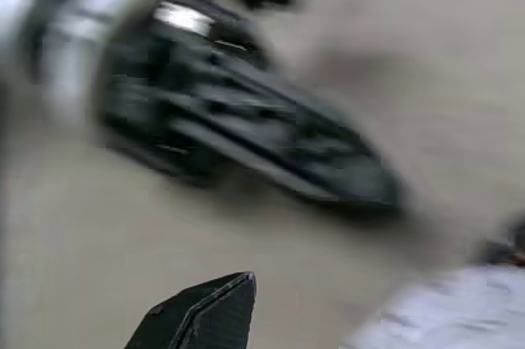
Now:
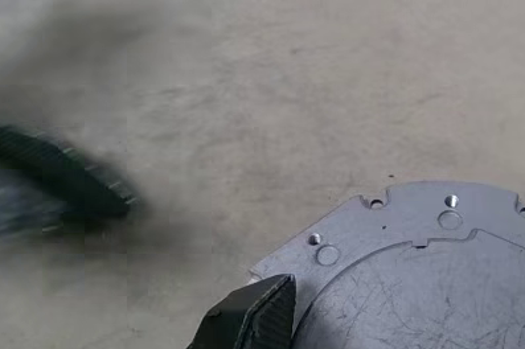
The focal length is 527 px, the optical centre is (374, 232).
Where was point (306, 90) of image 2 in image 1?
[524, 127]
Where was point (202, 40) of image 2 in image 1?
[440, 75]
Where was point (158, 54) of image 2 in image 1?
[406, 79]
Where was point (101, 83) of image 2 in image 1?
[363, 93]
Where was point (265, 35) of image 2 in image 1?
[489, 80]
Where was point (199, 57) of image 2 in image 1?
[438, 87]
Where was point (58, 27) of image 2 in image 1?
[327, 46]
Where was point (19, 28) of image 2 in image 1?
[296, 41]
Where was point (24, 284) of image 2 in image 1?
[318, 224]
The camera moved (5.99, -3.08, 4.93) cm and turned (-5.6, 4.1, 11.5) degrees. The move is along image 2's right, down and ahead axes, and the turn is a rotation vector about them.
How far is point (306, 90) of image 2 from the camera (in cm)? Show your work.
Match in image 1: (524, 127)
Lens distortion: small
Without the rotation = (524, 127) rotated by (5.6, -4.1, -11.5) degrees = (458, 50)
Parallax in x = 458 − 306 = 152 px
Pixels from centre = 458 − 374 = 84 px
Depth = (focal length × move right − pixels from centre × move ahead) / parallax = (527 × 5.99 − 84 × 4.93) / 152 = (3156.73 − 414.12) / 152 = 2742.61 / 152 = 18.0 cm
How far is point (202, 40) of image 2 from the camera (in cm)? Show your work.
Match in image 1: (440, 75)
Lens distortion: small
Without the rotation = (440, 75) rotated by (5.6, -4.1, -11.5) degrees = (365, 12)
Parallax in x = 365 − 202 = 163 px
Pixels from centre = 365 − 374 = -9 px
Depth = (focal length × move right − pixels from centre × move ahead) / parallax = (527 × 5.99 − (-9) × 4.93) / 163 = (3156.73 − (-44.37)) / 163 = 3201.1 / 163 = 19.6 cm
